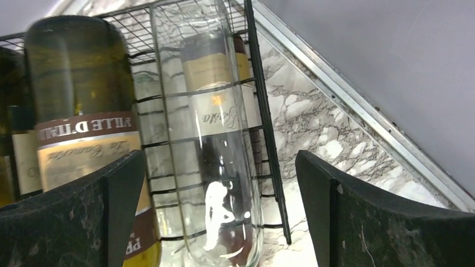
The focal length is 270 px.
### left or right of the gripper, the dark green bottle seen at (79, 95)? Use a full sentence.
To reach the dark green bottle seen at (79, 95), the hand has to go left.

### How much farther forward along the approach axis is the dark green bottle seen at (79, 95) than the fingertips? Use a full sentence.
The gripper's remaining advance to be level with the dark green bottle seen at (79, 95) is 0.048 metres.

